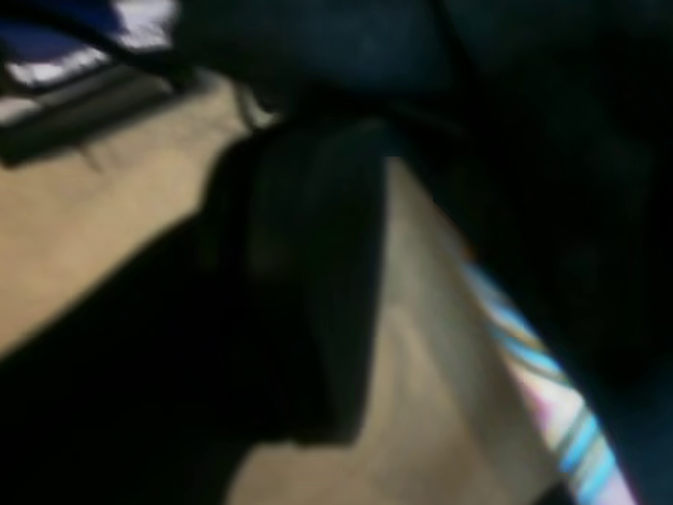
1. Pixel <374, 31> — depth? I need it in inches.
About 4.0 inches
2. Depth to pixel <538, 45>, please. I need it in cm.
About 9.7 centimeters
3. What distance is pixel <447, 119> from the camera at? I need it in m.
About 0.105 meters
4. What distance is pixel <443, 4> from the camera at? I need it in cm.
About 9.9 centimeters
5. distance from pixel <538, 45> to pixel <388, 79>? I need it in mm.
About 21 millimeters
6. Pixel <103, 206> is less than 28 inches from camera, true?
Nope
